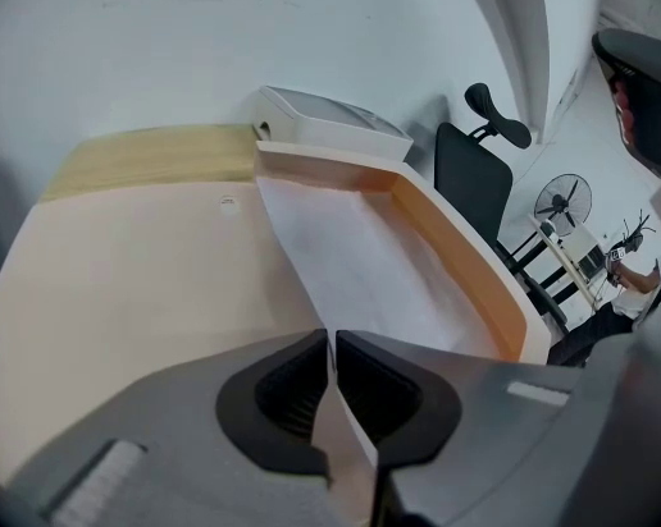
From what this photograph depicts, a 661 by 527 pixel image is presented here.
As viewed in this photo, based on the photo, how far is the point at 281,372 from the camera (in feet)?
0.24

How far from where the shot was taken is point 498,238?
2429mm

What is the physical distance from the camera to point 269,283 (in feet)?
0.50

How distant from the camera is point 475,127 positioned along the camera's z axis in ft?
2.37

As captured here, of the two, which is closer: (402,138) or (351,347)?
(351,347)

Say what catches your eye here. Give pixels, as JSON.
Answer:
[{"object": "sheet", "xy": [368, 276]}]

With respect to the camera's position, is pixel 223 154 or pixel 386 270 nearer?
pixel 386 270

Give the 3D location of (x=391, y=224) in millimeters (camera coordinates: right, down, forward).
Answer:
(74, -47, 226)

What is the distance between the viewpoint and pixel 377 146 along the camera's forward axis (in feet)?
0.91

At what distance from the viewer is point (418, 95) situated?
1.437 ft

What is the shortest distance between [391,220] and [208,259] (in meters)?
0.20

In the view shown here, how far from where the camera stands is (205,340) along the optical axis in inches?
4.53

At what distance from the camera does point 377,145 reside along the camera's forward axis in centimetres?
27.7

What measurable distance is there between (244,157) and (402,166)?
23.5 cm

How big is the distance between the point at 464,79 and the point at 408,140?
1.930 ft

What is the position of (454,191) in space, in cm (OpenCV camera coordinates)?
(42.1, -23.7, 55.6)

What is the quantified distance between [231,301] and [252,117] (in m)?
0.36

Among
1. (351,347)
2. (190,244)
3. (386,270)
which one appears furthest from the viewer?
(386,270)
